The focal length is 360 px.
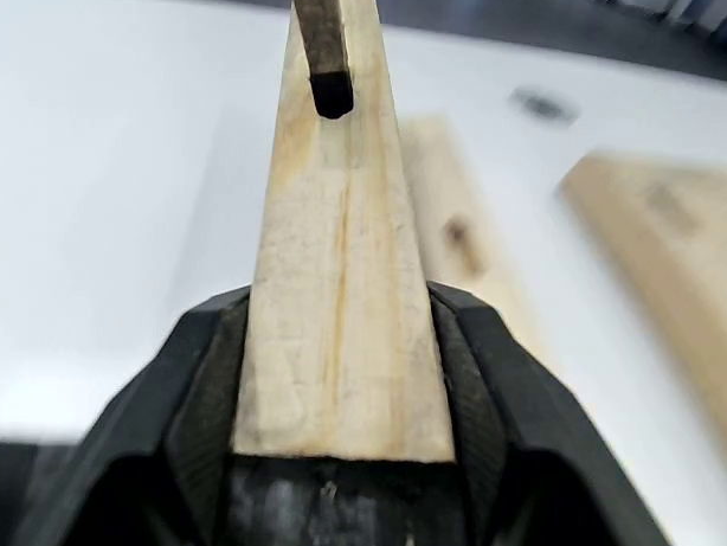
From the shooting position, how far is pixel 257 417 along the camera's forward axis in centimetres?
6.8

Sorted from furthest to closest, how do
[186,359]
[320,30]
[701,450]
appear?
[701,450], [320,30], [186,359]

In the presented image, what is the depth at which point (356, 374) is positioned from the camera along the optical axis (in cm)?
7.2

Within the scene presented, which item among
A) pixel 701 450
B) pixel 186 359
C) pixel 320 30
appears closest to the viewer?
pixel 186 359

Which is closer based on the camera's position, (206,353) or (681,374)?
(206,353)

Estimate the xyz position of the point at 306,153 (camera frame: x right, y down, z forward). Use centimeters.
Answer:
(-1.7, -3.5, 10.8)

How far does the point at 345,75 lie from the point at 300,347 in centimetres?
8.1

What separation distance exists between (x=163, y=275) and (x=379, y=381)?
0.122 metres

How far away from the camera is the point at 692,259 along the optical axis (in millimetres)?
187

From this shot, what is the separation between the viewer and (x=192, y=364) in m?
0.061

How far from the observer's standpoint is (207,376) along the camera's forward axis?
0.203ft

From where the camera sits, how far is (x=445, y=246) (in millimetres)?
169

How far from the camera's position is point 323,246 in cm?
9.0

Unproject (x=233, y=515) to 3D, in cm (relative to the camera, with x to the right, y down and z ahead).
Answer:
(-2.3, 4.3, 6.2)

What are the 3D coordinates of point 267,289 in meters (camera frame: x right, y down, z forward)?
(-0.022, 0.004, 0.083)

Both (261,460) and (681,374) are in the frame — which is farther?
(681,374)

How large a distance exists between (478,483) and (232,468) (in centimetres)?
4.4

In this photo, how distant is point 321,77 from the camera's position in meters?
0.106

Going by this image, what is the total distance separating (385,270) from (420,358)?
23 mm

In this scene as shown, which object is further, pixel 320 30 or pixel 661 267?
pixel 661 267

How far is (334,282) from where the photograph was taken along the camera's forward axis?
84 mm

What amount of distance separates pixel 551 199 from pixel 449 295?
22.1cm

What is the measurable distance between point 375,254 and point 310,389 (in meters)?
0.036
